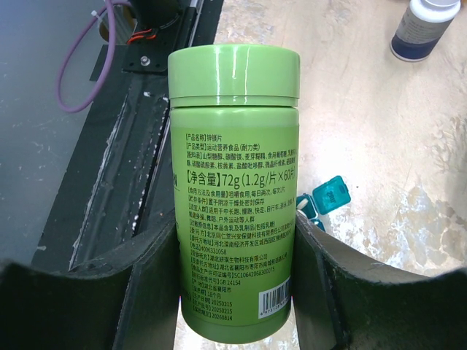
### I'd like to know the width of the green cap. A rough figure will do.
2 cm wide.

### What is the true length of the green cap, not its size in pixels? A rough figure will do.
I'd say 5 cm.

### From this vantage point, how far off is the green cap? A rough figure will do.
The green cap sits about 9 cm away.

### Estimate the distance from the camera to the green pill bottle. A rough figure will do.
Depth: 9 cm.

